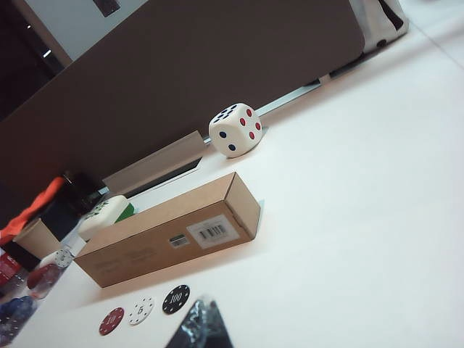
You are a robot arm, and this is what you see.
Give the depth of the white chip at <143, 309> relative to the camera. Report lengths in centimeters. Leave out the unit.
41

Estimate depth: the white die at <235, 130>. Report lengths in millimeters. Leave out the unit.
628

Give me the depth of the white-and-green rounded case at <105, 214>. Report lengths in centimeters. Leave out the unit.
66

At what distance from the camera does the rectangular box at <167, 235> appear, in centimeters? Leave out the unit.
43

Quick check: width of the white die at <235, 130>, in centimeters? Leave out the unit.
11

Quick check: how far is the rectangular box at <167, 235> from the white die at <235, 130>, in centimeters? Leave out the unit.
27

